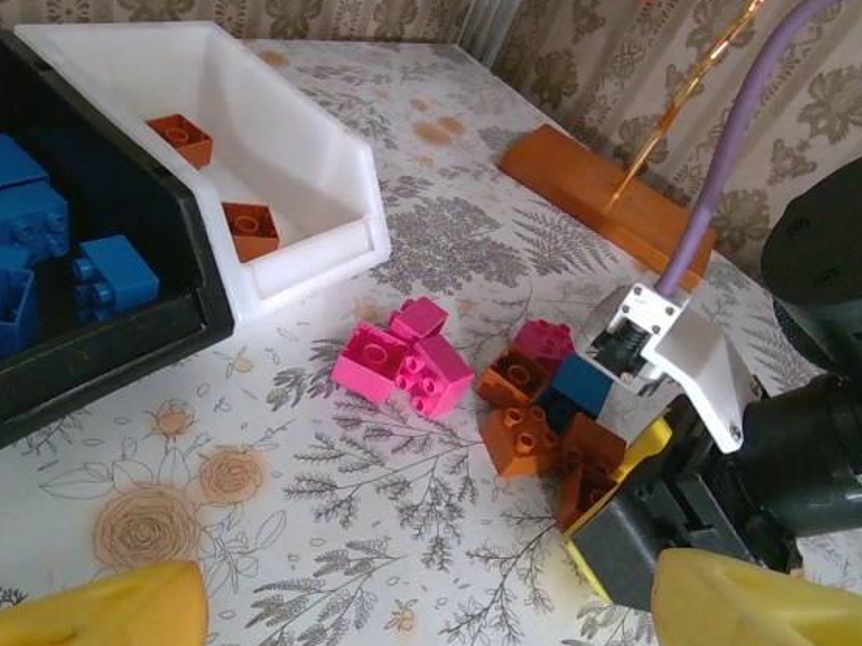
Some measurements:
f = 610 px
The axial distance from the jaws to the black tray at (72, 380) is 137 mm.
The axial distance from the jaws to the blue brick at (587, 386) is 241 mm.
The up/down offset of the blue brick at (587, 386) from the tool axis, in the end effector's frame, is 93 mm down.
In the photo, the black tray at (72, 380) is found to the left of the gripper.
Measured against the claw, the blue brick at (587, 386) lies right.
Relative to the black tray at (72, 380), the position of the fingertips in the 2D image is lower.
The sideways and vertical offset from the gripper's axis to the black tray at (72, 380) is 136 mm to the left and 36 mm down.
